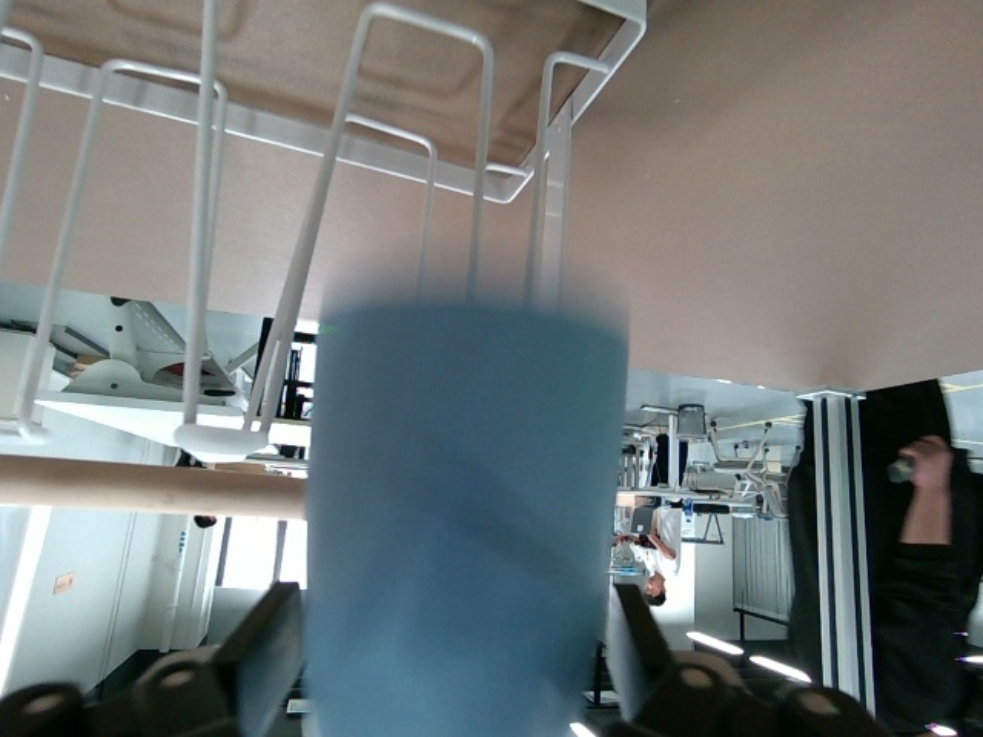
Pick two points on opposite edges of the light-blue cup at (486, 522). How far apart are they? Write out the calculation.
Real size: about 6.2 cm
Edges: (307, 508), (612, 532)
Apparent size = sqrt((612 - 307)^2 + (532 - 508)^2) = 306 px
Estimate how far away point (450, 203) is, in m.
0.32
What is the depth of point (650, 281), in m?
0.42
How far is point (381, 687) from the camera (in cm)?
10.7
